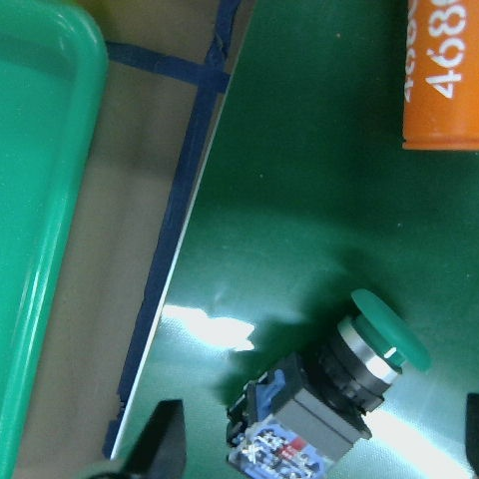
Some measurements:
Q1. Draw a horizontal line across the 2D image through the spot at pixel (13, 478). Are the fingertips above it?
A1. yes

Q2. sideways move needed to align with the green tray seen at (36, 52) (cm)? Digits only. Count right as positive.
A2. -13.1

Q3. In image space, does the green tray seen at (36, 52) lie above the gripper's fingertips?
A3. yes

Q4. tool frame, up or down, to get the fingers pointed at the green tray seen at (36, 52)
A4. up

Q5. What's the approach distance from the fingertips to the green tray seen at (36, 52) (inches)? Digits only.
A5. 2.9

